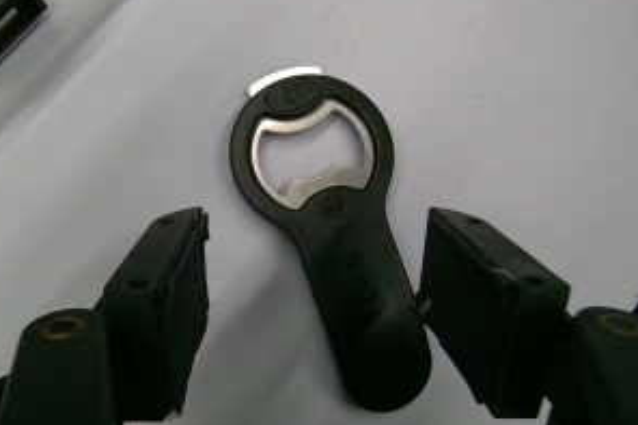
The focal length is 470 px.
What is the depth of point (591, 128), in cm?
14.8
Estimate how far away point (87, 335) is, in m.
0.069
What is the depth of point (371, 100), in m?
0.136
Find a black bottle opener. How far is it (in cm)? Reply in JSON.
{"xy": [337, 268], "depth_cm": 12.7}
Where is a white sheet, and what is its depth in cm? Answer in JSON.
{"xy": [529, 93], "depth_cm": 14.6}
